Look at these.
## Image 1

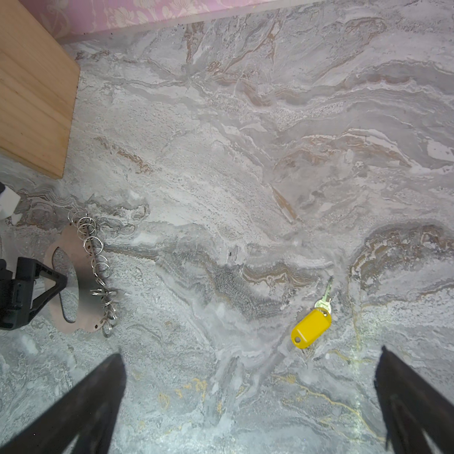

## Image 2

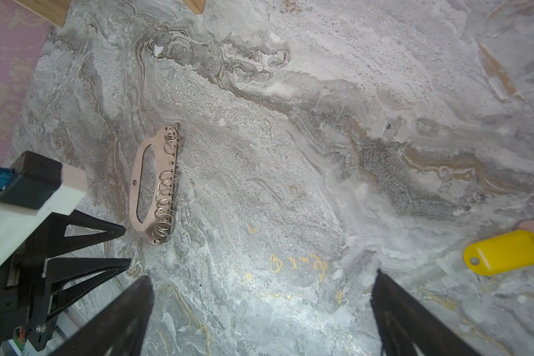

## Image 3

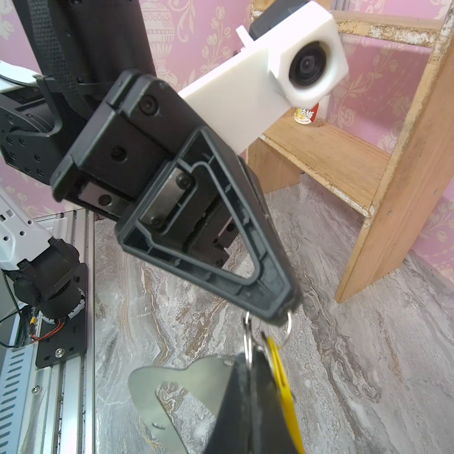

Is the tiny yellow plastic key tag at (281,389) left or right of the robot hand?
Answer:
It's right for the tiny yellow plastic key tag at (281,389).
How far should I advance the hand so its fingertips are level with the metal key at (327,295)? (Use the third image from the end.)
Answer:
15.2 cm more.
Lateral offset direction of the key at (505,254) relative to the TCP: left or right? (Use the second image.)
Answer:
right
